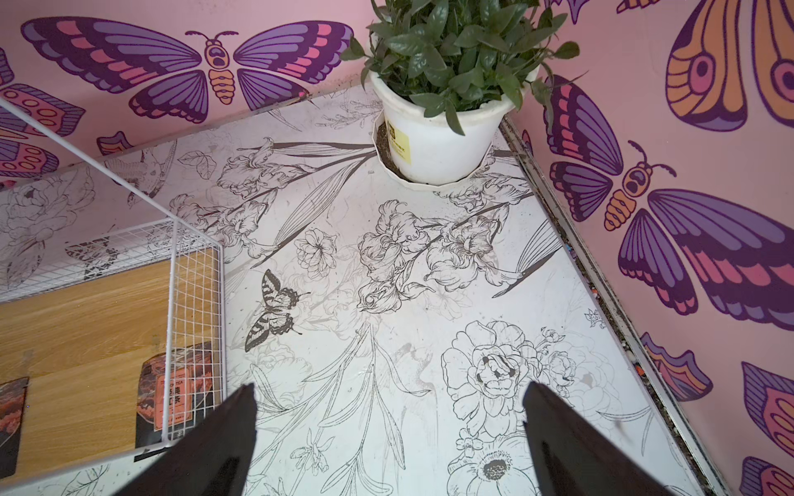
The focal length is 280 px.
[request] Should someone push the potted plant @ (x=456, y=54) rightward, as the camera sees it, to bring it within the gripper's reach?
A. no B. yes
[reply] A
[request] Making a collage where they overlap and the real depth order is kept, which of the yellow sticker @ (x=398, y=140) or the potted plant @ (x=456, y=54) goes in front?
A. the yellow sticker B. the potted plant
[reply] B
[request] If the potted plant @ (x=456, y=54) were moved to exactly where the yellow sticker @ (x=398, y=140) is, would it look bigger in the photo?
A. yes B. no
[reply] B
